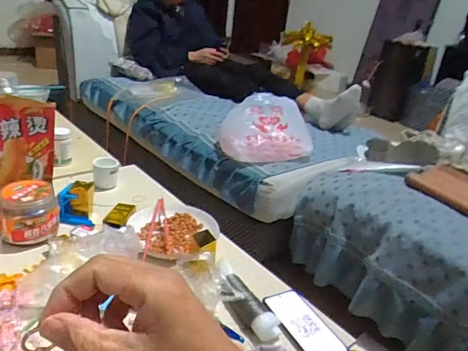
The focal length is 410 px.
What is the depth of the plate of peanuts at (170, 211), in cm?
90.3
